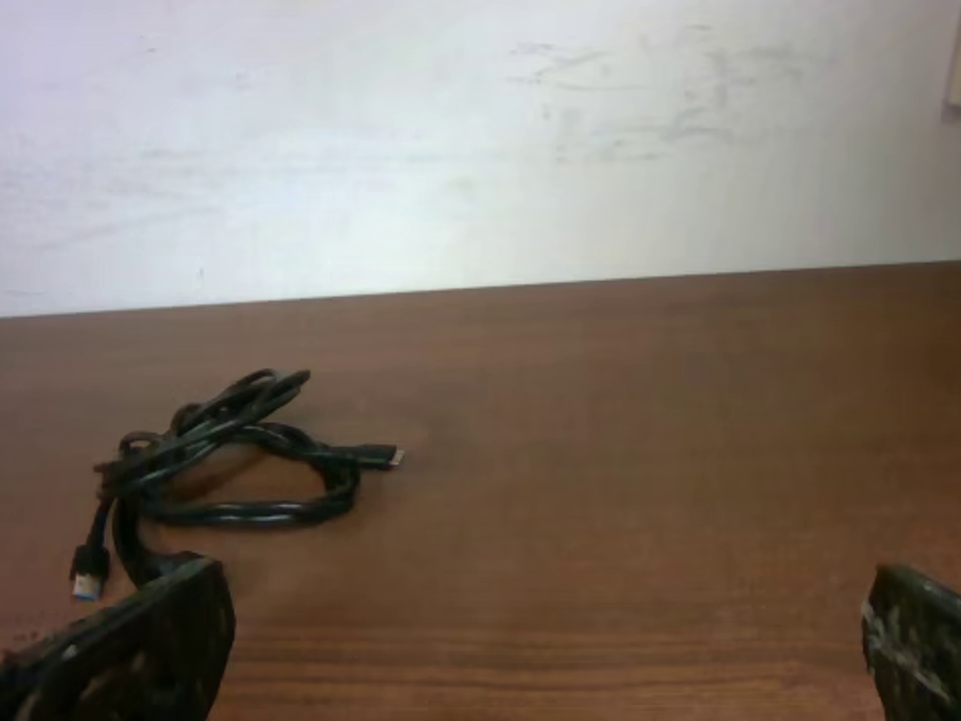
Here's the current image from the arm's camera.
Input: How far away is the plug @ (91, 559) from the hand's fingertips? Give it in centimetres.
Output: Distance is 34.4 cm.
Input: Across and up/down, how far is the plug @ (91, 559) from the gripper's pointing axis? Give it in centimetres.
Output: The gripper should go 24.0 cm left and 16.2 cm down.
